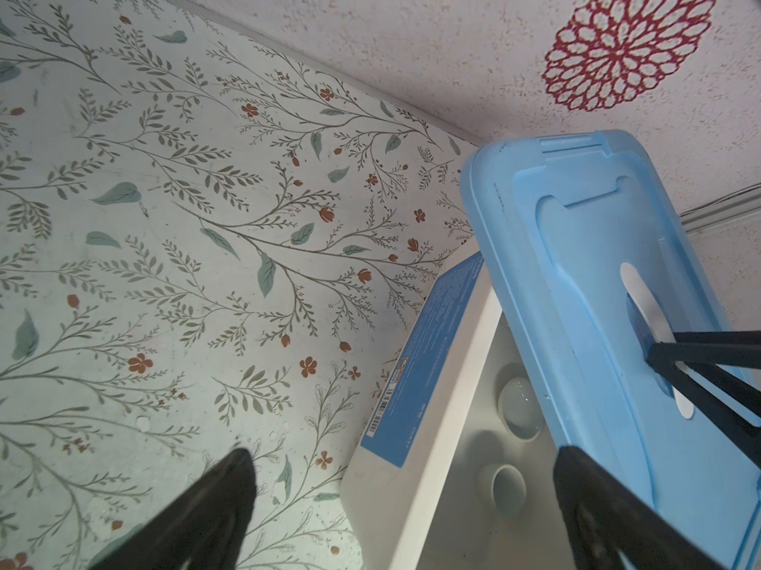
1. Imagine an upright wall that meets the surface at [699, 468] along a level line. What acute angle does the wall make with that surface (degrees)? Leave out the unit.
88
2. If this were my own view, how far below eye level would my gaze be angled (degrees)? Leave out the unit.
65
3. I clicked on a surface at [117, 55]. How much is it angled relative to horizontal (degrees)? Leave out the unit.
0
